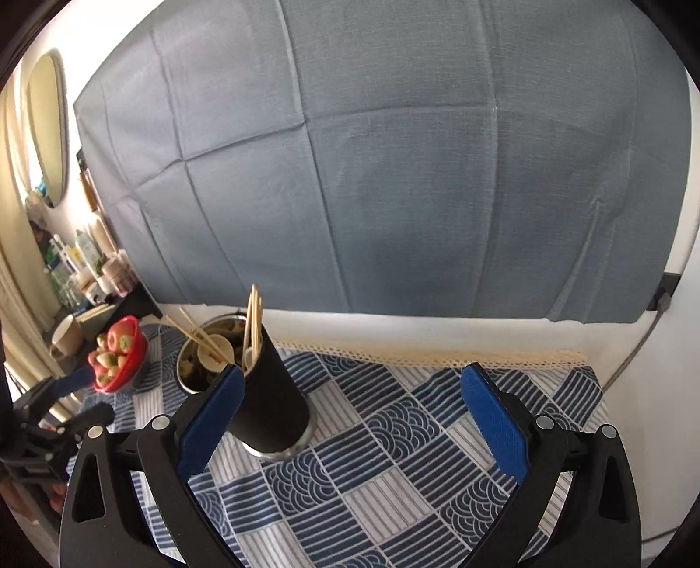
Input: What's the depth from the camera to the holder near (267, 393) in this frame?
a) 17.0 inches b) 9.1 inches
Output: b
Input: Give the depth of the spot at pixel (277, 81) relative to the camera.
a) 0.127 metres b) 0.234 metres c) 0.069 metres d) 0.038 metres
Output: b
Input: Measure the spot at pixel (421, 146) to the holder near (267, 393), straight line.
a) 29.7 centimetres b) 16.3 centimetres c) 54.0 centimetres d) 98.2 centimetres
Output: a
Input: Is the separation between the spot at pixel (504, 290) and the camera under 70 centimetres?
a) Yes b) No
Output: a
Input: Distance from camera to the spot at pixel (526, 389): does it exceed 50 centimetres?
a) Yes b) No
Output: b
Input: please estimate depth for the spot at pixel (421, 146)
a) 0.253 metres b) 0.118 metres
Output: a
